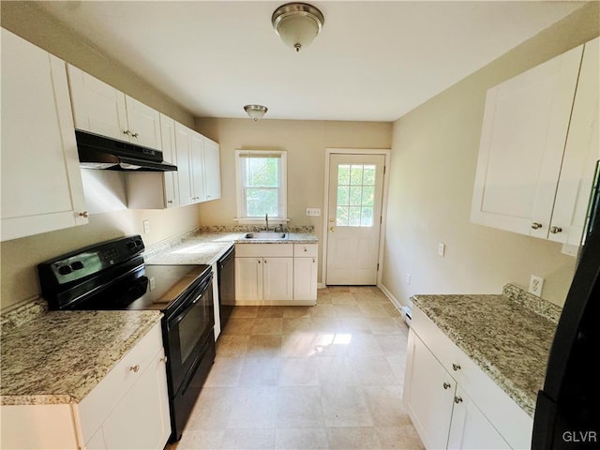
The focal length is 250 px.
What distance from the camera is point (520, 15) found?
1.28 m

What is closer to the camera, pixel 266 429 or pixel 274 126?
pixel 266 429

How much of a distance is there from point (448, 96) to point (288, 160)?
80.6 inches

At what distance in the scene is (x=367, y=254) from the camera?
12.7 feet

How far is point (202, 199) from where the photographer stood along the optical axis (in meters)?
2.85

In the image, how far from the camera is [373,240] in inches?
151

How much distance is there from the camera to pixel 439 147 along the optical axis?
7.97 ft

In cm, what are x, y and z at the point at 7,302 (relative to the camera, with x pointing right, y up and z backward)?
(-138, -36, -116)

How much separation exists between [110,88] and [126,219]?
1.03 metres

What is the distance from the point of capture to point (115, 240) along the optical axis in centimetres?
183

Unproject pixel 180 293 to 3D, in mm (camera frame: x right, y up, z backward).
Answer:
(-752, -433, -1541)

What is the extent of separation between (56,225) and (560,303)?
249cm

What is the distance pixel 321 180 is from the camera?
3650 mm

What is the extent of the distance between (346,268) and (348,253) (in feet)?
0.82

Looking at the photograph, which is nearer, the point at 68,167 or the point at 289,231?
the point at 68,167

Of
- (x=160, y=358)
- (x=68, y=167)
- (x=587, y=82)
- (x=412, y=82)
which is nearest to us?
(x=587, y=82)

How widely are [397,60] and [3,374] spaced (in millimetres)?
2589

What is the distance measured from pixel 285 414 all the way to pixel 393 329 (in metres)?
1.57

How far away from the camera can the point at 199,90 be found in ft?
7.80

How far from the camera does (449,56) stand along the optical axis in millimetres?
1696

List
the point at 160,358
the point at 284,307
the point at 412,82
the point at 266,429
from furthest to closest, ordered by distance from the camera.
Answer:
1. the point at 284,307
2. the point at 412,82
3. the point at 266,429
4. the point at 160,358

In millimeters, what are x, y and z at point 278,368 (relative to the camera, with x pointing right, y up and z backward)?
(-188, -1282, -2184)

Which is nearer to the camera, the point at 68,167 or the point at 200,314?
the point at 68,167
